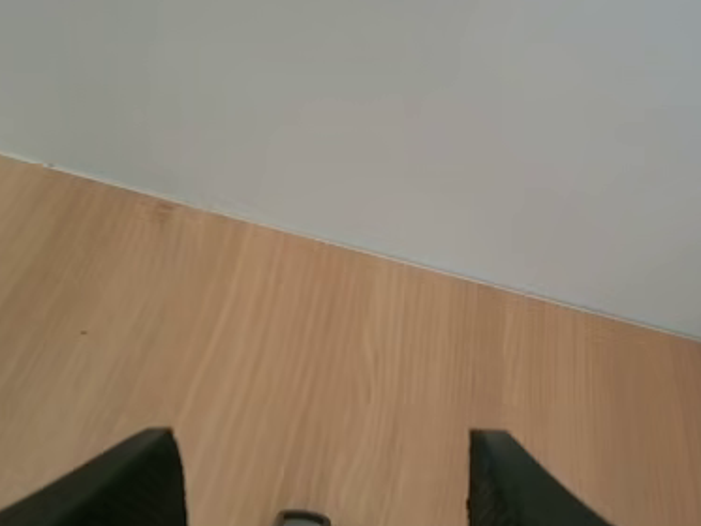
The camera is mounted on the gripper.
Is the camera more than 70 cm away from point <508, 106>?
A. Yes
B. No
B
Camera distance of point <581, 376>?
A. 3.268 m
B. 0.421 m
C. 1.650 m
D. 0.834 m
B
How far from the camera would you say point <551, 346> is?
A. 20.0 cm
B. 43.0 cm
B
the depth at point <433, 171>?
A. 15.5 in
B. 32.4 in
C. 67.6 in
A
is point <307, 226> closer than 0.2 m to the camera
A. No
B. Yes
A
